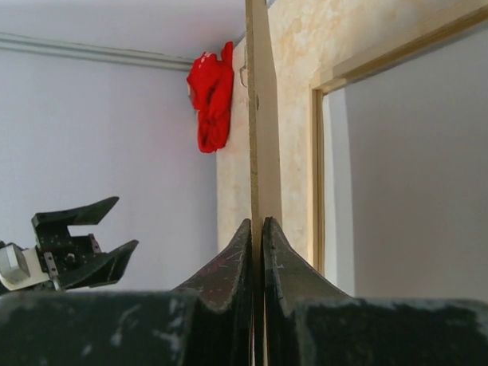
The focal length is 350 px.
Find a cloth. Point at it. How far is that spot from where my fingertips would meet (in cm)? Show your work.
Where the fingertips would meet: pixel (261, 224), depth ~ 14.9 cm
Cloth: pixel (212, 74), depth ~ 81.6 cm
Ahead = object depth - fingertip depth = 81.6 - 14.9 = 66.7 cm
Right of the fingertips ~ -13.4 cm
Down from the fingertips ~ -26.3 cm
Straight-line distance = sqrt(ahead**2 + right**2 + down**2) = sqrt(66.7**2 + (-13.4)**2 + (-26.3)**2) = 72.9 cm
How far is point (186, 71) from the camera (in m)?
0.981
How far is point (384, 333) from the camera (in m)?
0.031
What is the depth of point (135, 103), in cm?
91.9
